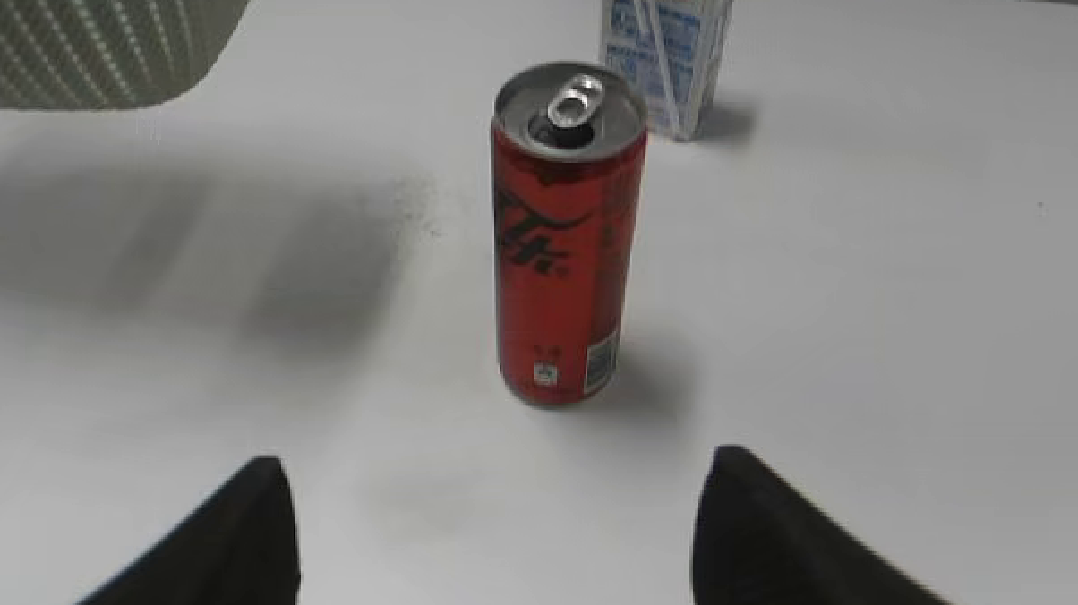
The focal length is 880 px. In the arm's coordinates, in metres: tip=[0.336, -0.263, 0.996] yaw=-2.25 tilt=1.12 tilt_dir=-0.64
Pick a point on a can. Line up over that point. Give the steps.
Can: pixel (570, 122)
Where the gripper would land: below the picture
Offset right in the picture ≈ 0.022 m
Offset up in the picture ≈ 0.188 m
Picture right, in the arm's axes = (cos(yaw), sin(yaw)) = (cos(-2.25), sin(-2.25)) = (-0.628, -0.778)
Picture up, in the arm's axes = (-sin(yaw), cos(yaw)) = (0.778, -0.628)
Move = offset right × picture right + offset up × picture up = 0.022 × (-0.628, -0.778) + 0.188 × (0.778, -0.628) = (0.132, -0.135) m
Goal = tip + move = (0.336, -0.263) + (0.132, -0.135) = (0.468, -0.398) m
Length of the move = √(0.132² + (-0.135)²) = 0.189 m
Lined up before the move (within 0.02 m)? 0.189 ≥ 0.02, so no
